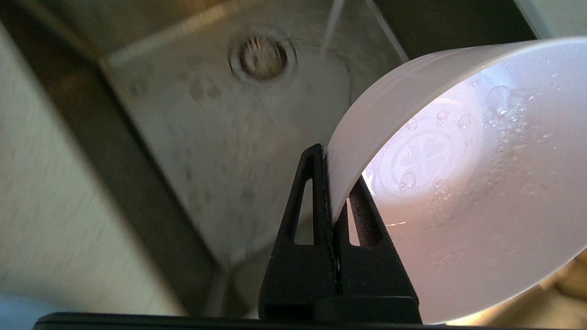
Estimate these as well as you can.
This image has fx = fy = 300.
1. Does a 0.2 m opening suffice to grasp the drain strainer at <262, 54> across its width? Reply YES or NO.
YES
